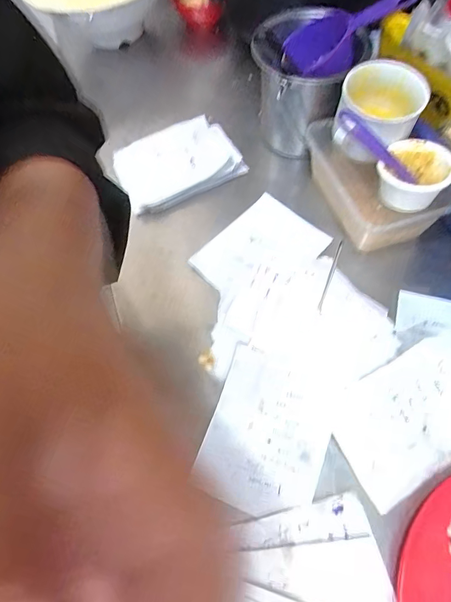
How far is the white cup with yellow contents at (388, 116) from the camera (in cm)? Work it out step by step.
Edges: (372, 59), (372, 163)
True span ≈ 11.0 cm
Apparent span = 163 − 59 = 104 px
Focal length ≈ 390 px
Depth = focal length × true span ÷ apparent span = 390 × 11.0 ÷ 104 = 41.2 cm
